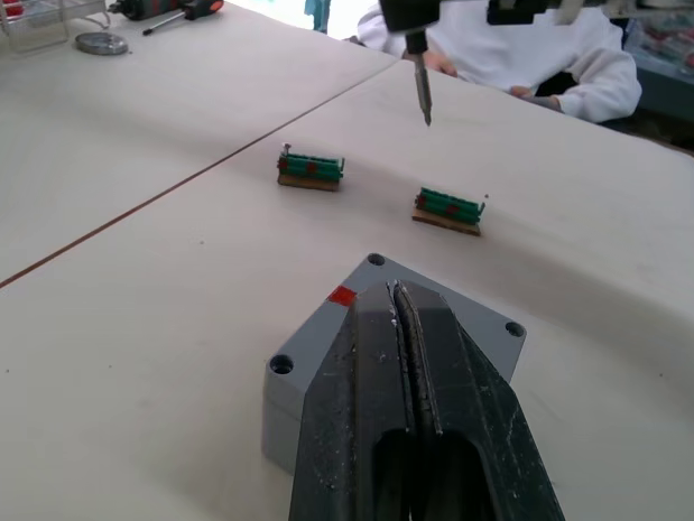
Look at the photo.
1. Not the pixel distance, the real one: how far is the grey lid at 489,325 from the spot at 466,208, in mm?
161 mm.
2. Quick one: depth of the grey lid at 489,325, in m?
0.176 m.
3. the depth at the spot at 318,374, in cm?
7.1 cm.
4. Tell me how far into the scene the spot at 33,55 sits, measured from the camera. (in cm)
43.5 cm.
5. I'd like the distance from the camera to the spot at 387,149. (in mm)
402 mm.
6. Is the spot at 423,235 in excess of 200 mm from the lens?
Yes.
